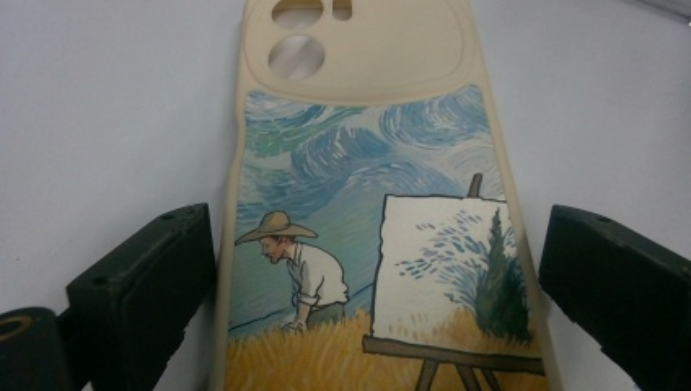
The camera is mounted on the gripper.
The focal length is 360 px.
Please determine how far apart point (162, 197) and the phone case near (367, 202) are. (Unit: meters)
0.066 meters

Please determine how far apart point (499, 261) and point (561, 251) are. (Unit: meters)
0.015 meters

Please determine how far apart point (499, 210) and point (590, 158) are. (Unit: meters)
0.048 meters

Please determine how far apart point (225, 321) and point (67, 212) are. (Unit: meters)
0.070 meters

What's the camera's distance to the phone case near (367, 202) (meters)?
0.096 meters

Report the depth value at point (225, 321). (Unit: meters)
0.081 meters

